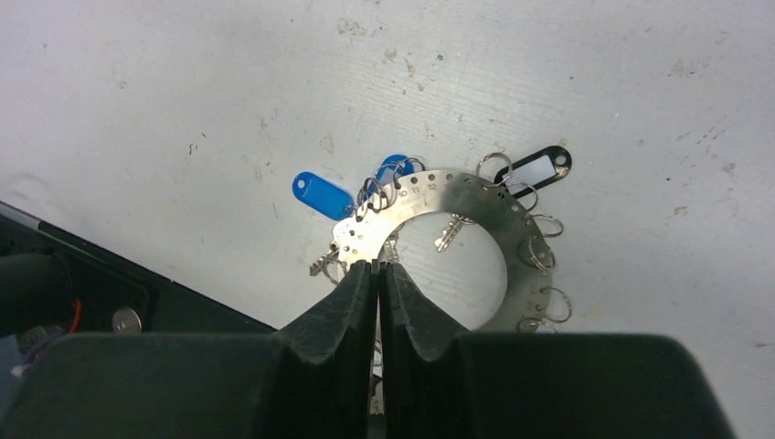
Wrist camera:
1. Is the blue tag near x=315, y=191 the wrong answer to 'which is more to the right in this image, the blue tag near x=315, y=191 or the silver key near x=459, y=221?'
Yes
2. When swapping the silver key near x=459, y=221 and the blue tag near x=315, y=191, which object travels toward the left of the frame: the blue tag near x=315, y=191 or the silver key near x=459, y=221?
The silver key
